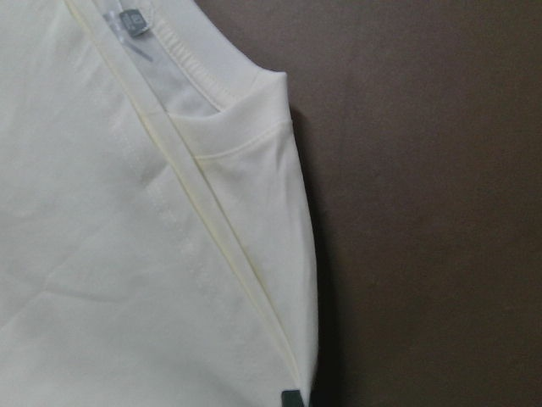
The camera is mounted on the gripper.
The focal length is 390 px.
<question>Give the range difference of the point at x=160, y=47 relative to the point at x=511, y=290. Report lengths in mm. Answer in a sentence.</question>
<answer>Depth difference is 44 millimeters.</answer>
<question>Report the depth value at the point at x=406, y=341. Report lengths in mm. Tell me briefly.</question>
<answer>Close to 185 millimeters.</answer>
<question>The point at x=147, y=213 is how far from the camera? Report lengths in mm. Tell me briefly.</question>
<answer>219 millimeters from the camera.</answer>
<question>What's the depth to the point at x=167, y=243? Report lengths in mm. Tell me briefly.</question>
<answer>Roughly 216 millimeters from the viewpoint.</answer>
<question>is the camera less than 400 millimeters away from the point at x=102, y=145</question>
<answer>Yes</answer>
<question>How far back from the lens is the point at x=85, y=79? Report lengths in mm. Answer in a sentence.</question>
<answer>It's roughly 229 millimeters from the lens.</answer>
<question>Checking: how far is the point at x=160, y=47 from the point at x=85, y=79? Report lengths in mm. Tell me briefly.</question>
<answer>About 50 millimeters, straight-line.</answer>
